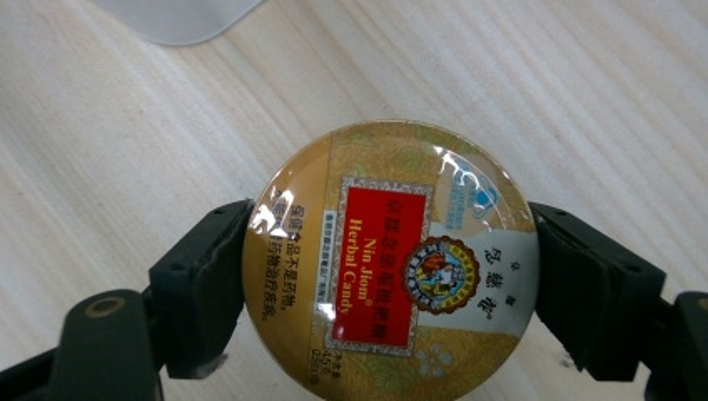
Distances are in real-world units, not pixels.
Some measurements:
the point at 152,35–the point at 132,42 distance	7 mm
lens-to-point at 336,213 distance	68 mm
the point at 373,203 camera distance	68 mm
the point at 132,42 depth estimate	127 mm
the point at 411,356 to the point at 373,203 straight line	31 mm
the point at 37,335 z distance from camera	127 mm
